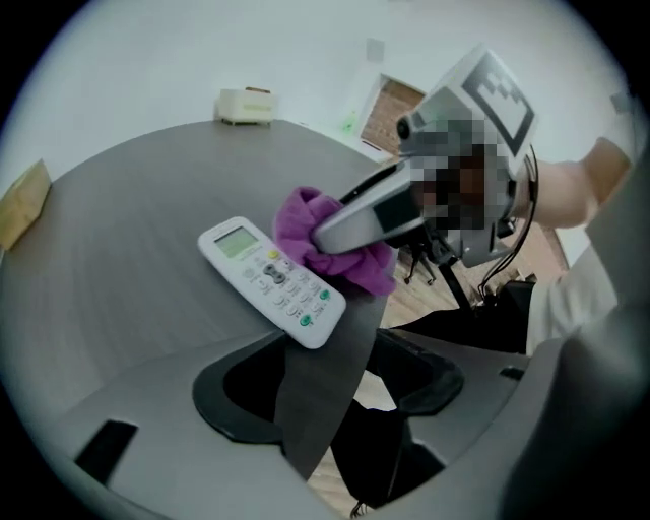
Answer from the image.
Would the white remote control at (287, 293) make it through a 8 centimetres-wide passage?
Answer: Yes
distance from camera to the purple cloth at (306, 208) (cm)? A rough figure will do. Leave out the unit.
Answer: 11
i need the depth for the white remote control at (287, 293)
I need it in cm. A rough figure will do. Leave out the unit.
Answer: 11
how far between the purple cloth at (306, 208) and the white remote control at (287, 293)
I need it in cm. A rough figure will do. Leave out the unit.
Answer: 6
